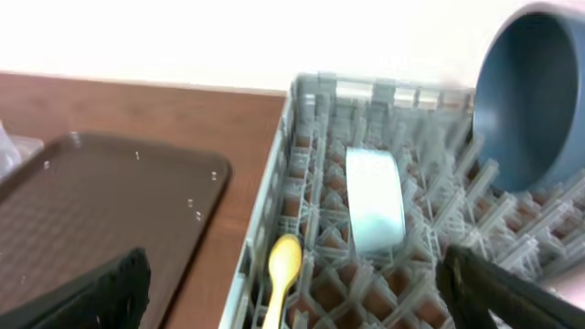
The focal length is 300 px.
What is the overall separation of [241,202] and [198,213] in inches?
2.33

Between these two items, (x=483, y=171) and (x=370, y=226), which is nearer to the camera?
(x=370, y=226)

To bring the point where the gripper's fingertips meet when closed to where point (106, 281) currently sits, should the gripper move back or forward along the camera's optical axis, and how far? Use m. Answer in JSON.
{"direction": "back", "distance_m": 0.025}

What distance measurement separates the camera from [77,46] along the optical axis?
59.6cm

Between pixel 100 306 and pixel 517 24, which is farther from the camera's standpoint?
pixel 517 24

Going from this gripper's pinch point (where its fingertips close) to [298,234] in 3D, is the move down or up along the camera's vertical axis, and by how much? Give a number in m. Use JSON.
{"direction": "down", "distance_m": 0.052}

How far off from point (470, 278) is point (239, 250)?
0.315 m

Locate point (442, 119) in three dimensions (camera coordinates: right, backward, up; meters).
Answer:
(0.248, -0.477, 0.071)

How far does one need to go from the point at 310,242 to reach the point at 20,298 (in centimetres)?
31.6

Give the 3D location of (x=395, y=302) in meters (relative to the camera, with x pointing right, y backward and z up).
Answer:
(0.113, -0.315, -0.149)

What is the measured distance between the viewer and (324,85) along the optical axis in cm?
48.7

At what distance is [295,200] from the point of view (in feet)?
1.358

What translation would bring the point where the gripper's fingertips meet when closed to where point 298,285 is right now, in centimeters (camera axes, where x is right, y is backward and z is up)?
(1.0, -22.5, -9.7)

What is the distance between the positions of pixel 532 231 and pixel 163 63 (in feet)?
2.198

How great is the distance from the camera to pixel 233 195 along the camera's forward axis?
1.393 feet

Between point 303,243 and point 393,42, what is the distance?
0.396 meters

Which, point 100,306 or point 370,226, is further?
point 370,226

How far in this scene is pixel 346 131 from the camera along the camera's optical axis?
1.676 ft

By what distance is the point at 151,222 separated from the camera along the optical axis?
15.10 inches

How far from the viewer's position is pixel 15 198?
40.2 centimetres

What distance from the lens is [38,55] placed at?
24.41 inches

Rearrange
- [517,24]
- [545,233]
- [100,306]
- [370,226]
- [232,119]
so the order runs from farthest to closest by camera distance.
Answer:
[232,119]
[545,233]
[517,24]
[370,226]
[100,306]

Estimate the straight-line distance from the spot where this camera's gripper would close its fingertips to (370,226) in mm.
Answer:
198

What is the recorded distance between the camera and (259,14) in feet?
1.707

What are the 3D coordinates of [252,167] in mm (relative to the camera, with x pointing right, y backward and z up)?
(-58, -465, -7)

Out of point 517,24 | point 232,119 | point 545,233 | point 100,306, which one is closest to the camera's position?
point 100,306

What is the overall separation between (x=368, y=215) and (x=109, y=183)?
1.211ft
